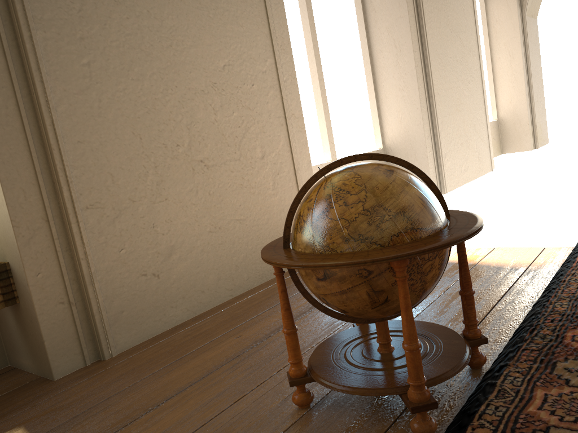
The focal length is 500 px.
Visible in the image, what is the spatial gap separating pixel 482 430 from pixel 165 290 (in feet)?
10.8

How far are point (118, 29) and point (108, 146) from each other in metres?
1.12

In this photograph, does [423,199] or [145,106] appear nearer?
[423,199]

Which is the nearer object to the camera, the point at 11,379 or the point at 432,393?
the point at 432,393

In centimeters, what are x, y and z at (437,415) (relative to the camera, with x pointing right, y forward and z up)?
(80, 270, -102)

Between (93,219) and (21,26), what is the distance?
5.34 feet

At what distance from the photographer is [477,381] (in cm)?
297

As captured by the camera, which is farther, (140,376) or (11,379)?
(11,379)

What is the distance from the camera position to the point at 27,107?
13.3ft

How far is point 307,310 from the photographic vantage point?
476 cm

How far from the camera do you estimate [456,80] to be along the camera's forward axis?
11.0m

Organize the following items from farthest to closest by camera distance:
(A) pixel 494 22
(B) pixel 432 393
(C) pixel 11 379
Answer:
(A) pixel 494 22 → (C) pixel 11 379 → (B) pixel 432 393

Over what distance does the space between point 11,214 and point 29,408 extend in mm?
1489

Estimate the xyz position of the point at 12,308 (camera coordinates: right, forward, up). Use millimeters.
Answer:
(-2412, 4361, -717)

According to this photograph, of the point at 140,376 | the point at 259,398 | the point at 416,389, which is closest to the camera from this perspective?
the point at 416,389

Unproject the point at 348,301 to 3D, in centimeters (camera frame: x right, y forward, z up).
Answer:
(32, 266, -40)

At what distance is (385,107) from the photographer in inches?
404

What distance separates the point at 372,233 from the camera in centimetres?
250

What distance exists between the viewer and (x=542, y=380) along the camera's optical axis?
111 inches

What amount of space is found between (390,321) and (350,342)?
0.38m

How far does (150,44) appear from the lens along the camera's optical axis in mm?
4899

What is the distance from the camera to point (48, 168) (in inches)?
165

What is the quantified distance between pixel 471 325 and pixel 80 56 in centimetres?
381
